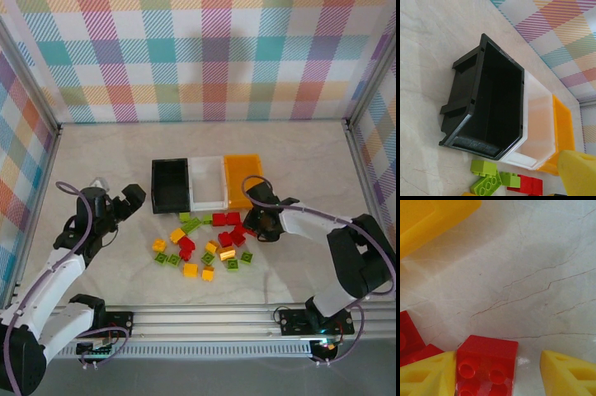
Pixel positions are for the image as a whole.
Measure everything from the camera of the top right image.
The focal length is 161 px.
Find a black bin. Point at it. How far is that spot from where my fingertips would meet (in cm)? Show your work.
Where the fingertips would meet: pixel (477, 159), depth ~ 9.3 cm
Black bin: pixel (490, 97), depth ~ 35.1 cm
Ahead = object depth - fingertip depth = 35.1 - 9.3 = 25.8 cm
Right of the fingertips ~ 3.1 cm
Down from the fingertips ~ -3.7 cm
Distance = sqrt(ahead**2 + right**2 + down**2) = sqrt(25.8**2 + 3.1**2 + (-3.7)**2) = 26.2 cm
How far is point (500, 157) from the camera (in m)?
0.28
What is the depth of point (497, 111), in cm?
32.2
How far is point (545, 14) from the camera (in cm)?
48.4
